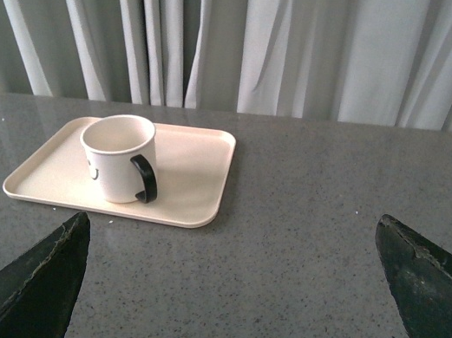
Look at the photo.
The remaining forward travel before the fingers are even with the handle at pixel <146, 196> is 10 inches.
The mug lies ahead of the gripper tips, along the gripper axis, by 14 inches.
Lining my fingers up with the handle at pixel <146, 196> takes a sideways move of 3 inches to the left.
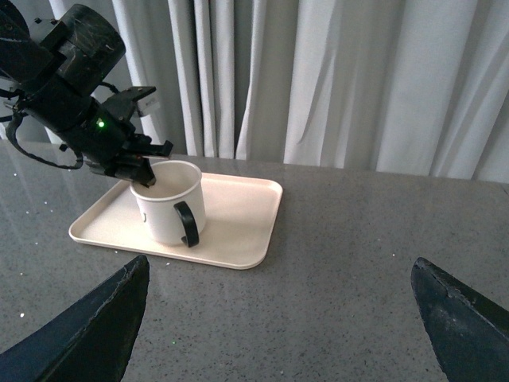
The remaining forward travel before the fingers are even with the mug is 10 inches.
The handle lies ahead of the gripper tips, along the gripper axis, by 10 inches.
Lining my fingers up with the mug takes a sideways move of 5 inches to the left.
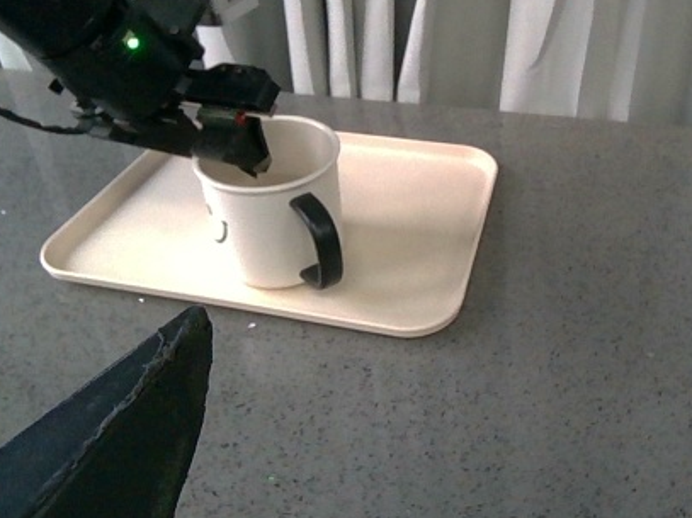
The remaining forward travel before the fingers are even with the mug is 11 inches.
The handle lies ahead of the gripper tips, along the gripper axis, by 10 inches.
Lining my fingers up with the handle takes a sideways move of 3 inches to the left.
